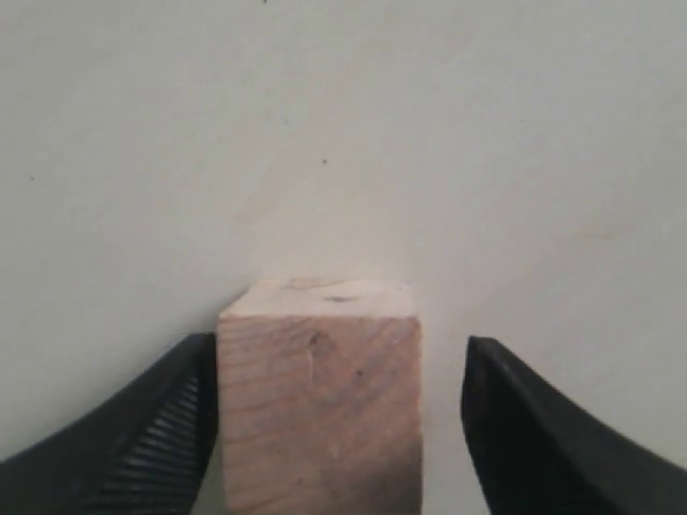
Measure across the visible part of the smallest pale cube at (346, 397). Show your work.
True size ≈ 3.7 cm
Endpoints: (220, 397), (419, 397)
Apparent size = 419 - 220 = 199 px
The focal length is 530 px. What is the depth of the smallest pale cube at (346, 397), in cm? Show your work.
Distance from the camera = focal length · true size / apparent size = 530 · 3.7 / 199 = 9.9 cm
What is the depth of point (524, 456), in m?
0.09
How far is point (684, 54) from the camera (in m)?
0.13
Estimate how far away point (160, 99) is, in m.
0.14
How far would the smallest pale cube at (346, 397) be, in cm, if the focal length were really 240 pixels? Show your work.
Distance from the camera = focal length · true size / apparent size = 240 · 3.7 / 199 = 4.5 cm
